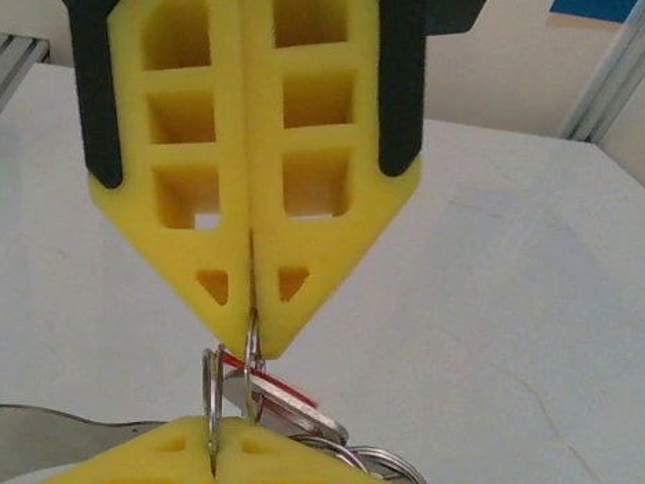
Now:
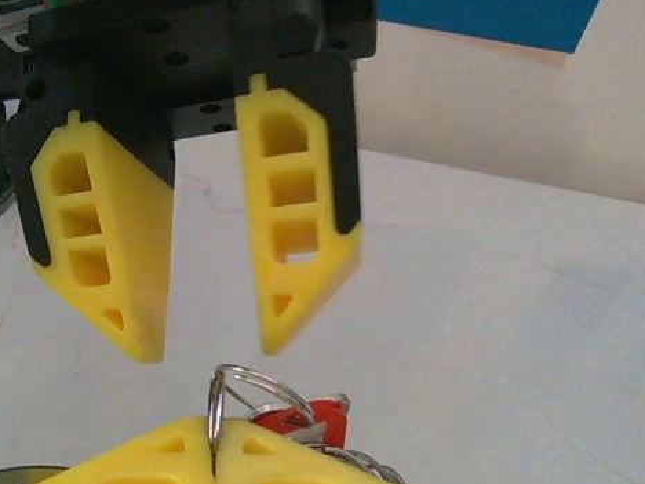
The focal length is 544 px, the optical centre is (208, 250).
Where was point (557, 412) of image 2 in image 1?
[459, 328]
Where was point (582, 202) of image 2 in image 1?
[472, 134]
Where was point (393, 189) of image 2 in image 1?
hidden
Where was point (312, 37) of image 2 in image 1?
moved
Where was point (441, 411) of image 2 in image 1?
[370, 339]
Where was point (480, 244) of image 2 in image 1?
hidden
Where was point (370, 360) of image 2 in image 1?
hidden
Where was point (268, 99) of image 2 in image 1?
moved
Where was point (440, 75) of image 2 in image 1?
hidden
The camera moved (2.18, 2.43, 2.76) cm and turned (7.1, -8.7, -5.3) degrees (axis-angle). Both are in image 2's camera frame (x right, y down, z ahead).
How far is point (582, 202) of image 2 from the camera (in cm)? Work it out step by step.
In image 1: (472, 134)
Lens distortion: small
Without the rotation = (472, 134) rotated by (-7.1, 8.7, 5.3) degrees = (585, 226)
Shift in y = 226 − 202 = 24 px
Pixels from centre = 226 − 250 = -24 px
Depth = (focal length × move down − pixels from centre × move ahead) ÷ shift = (544 × 2.43 − (-24) × 2.76) ÷ 24 = (1321.92 − (-66.24)) ÷ 24 = 1388.16 ÷ 24 = 57.8 cm
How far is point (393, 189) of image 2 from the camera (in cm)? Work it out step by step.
In image 1: hidden, so can't triangulate
Depth ≈ 53.7 cm
